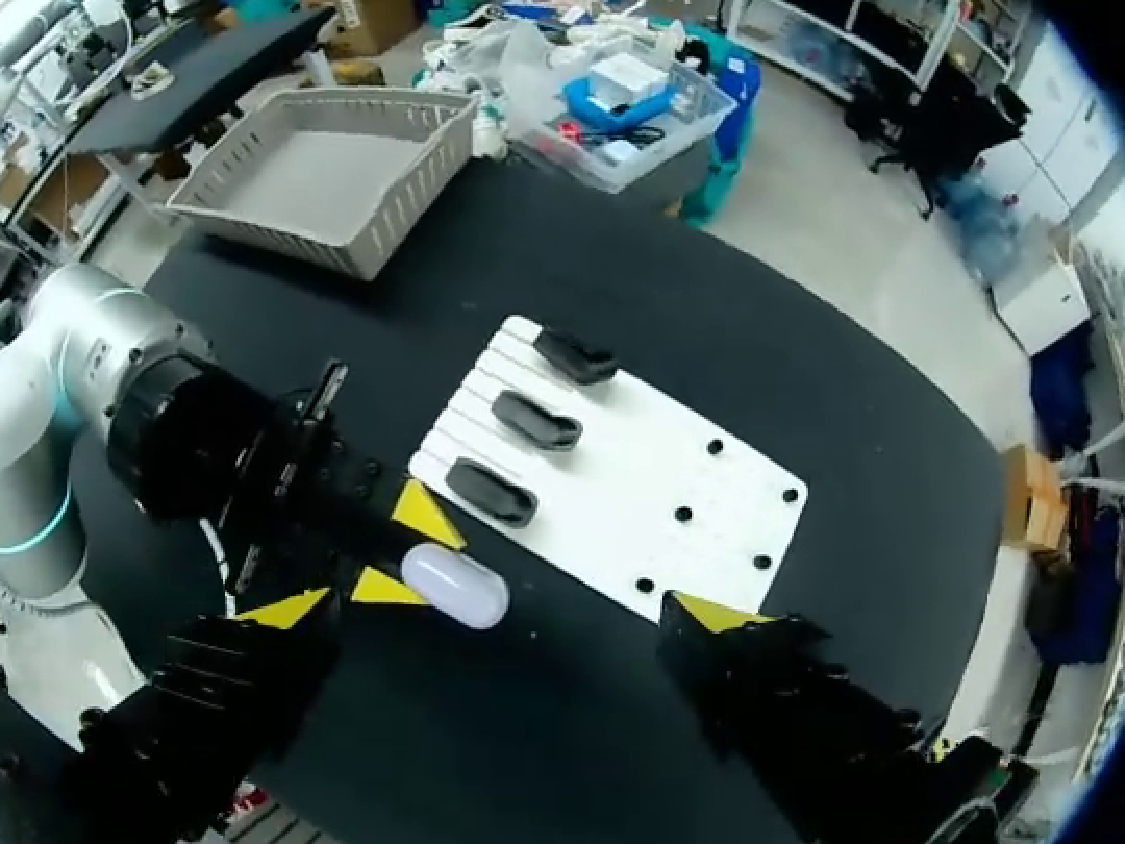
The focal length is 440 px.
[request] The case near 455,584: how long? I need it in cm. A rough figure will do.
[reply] 5 centimetres
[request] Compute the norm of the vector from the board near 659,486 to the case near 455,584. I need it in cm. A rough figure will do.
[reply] 20 centimetres
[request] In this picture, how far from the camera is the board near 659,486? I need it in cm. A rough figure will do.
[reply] 32 centimetres
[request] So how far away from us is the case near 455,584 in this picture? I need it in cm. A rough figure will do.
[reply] 18 centimetres
